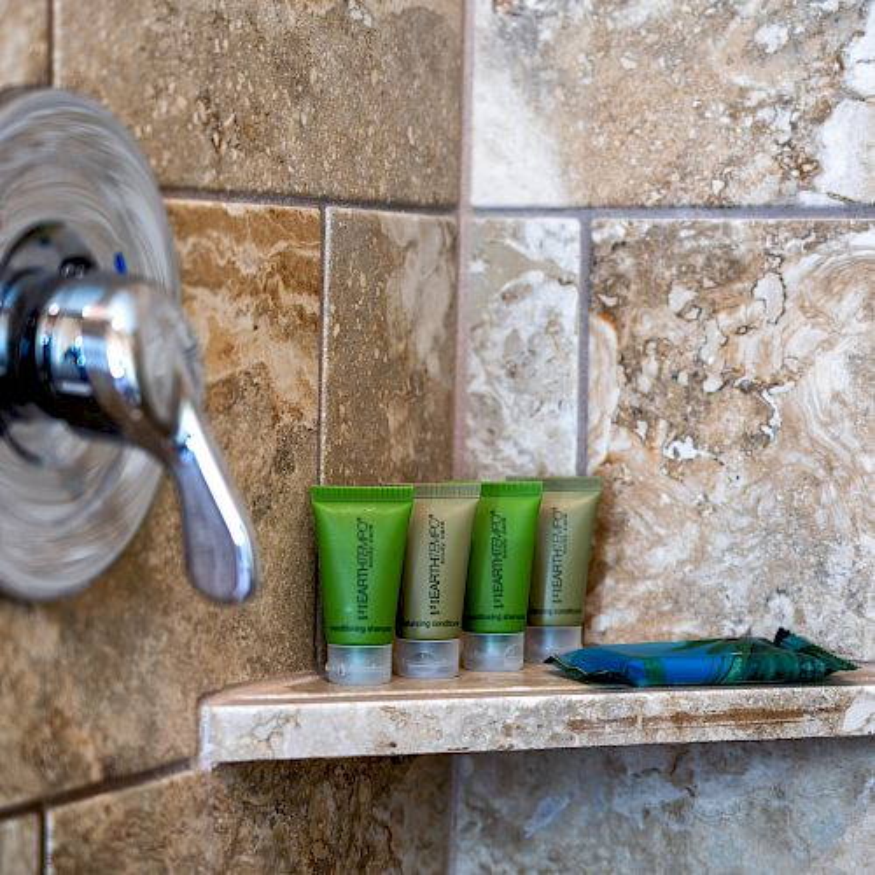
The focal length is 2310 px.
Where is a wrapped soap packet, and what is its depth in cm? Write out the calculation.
Location: (706, 664)
Edges: (548, 660), (853, 664)
Size in the image = √((853 - 548)² + (664 - 660)²) = 305 px
Real size ≈ 12.2 cm
Depth = focal length · real size / size in the image = 2310 · 12.2 / 305 = 92.4 cm
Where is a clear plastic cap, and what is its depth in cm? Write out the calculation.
Location: (427, 658)
Edges: (396, 658), (457, 658)
Size in the image = 457 - 396 = 61 px
Real size ≈ 2.4 cm
Depth = focal length · real size / size in the image = 2310 · 2.4 / 61 = 90.9 cm
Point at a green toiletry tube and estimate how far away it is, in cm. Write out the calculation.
Location: (361, 576)
Edges: (357, 683), (363, 487)
Size in the image = √((363 - 357)² + (683 - 487)²) = 196 px
Real size ≈ 7.6 cm
Depth = focal length · real size / size in the image = 2310 · 7.6 / 196 = 89.6 cm
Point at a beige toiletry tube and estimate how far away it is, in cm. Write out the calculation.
Location: (434, 580)
Edges: (422, 678), (447, 483)
Size in the image = √((447 - 422)² + (678 - 483)²) = 197 px
Real size ≈ 7.8 cm
Depth = focal length · real size / size in the image = 2310 · 7.8 / 197 = 91.5 cm
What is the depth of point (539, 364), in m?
1.004
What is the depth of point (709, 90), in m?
0.982
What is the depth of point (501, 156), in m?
1.003
